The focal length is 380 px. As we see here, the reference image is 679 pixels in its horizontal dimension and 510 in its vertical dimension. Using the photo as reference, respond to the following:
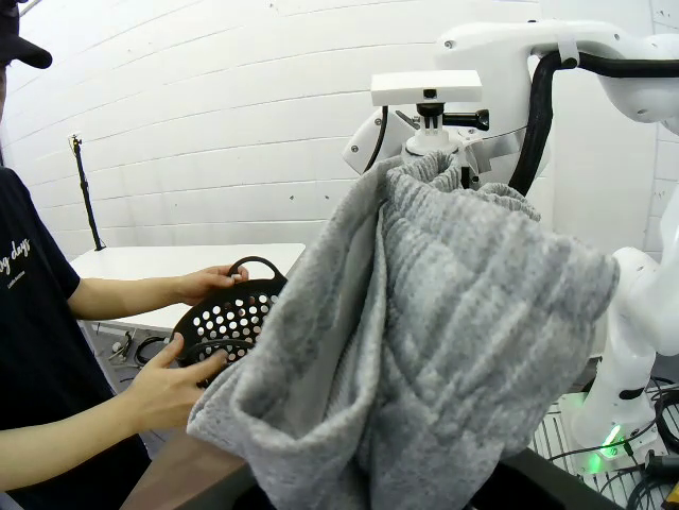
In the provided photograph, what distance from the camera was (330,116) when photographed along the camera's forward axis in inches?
63.11

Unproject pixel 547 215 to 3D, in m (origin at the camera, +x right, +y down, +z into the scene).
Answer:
(0.944, -0.202, 1.544)

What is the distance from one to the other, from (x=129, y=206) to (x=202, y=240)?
1.702 feet

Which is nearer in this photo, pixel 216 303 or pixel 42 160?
pixel 216 303

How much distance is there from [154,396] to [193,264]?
0.97 m

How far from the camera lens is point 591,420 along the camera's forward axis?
597 millimetres

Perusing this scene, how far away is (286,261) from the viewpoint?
1263 mm

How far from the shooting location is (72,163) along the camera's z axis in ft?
6.39

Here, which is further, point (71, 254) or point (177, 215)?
point (71, 254)

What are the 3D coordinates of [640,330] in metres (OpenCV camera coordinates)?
(0.498, 0.117, 0.486)

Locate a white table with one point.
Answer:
[170, 259]

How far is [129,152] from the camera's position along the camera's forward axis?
72.72 inches

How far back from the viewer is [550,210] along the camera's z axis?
5.025 feet

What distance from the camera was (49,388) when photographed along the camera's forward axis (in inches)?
16.29

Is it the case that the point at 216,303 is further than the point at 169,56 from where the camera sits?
No

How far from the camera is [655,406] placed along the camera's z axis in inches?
23.92

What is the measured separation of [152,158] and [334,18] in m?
1.17

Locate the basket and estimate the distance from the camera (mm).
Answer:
(229,318), 673 mm

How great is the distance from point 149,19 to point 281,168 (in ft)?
3.61
